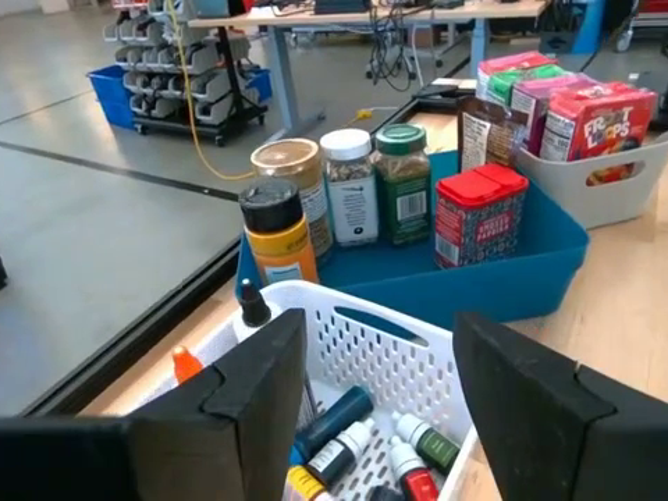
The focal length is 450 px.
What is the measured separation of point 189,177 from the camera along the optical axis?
268.2 centimetres

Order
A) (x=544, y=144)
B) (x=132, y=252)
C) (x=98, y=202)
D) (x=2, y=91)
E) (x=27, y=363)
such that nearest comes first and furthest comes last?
(x=544, y=144) < (x=27, y=363) < (x=132, y=252) < (x=98, y=202) < (x=2, y=91)

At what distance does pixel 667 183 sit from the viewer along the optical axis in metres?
0.474

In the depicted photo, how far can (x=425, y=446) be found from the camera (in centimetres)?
25.2

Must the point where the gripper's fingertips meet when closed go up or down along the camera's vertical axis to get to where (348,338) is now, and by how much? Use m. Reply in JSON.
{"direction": "down", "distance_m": 0.034}

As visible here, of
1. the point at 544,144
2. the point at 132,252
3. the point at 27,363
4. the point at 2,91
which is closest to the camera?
the point at 544,144

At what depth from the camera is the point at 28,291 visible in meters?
1.925

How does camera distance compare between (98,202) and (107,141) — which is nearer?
(98,202)

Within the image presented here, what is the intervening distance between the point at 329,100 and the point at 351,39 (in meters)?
1.756

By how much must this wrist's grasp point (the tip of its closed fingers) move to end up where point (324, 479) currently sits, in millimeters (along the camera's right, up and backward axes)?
(-17, -106, -137)

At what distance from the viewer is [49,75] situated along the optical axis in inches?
182.29

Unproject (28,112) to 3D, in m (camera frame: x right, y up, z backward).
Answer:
(-2.724, 1.236, -4.040)

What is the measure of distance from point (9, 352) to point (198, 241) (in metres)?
0.827

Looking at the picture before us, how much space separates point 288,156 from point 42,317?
5.930 ft

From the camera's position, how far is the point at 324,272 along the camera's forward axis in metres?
0.423

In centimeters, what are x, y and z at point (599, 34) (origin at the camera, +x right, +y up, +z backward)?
(199.0, 162.5, -332.8)

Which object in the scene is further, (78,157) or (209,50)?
(78,157)

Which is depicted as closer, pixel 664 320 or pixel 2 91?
pixel 664 320

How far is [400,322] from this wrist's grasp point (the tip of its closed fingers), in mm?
140

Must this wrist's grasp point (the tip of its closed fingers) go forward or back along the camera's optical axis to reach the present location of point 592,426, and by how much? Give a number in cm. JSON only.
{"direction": "back", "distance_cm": 5.3}

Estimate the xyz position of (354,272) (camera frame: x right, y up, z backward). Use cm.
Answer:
(1.9, -2.0, -41.9)

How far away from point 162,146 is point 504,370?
11.069 ft

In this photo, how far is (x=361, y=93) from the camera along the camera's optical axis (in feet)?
11.487

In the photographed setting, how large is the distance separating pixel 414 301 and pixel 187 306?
203mm

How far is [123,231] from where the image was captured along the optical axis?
7.345ft

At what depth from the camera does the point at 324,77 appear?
3996 millimetres

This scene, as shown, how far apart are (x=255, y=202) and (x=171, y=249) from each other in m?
1.871
